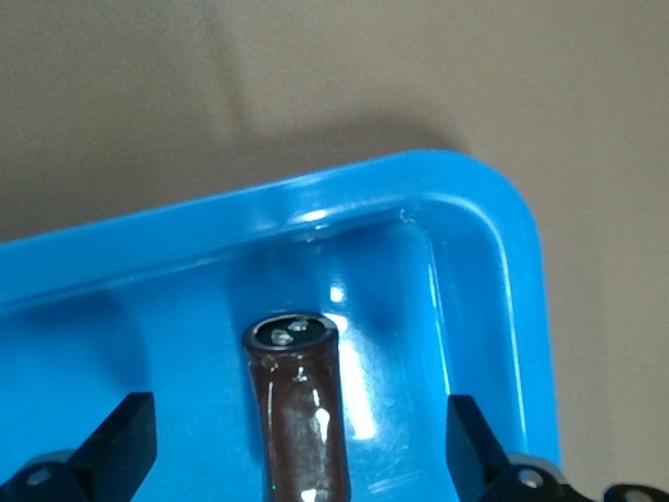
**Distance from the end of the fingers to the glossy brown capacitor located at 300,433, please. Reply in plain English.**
The distance from the fingertips to the glossy brown capacitor located at 300,433 is 22 mm.

